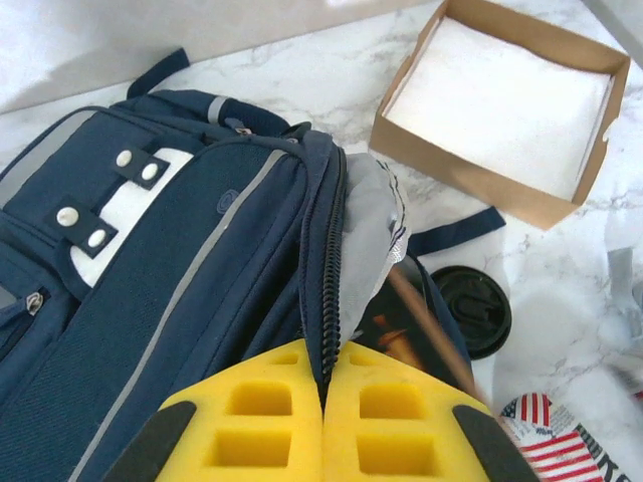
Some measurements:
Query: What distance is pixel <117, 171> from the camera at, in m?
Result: 0.317
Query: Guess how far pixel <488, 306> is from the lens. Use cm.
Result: 35.4
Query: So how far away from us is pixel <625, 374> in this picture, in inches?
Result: 13.9
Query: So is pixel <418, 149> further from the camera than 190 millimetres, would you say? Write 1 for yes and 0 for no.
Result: 1
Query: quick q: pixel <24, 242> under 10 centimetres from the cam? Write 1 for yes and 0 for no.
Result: 0
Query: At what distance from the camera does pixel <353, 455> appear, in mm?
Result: 53
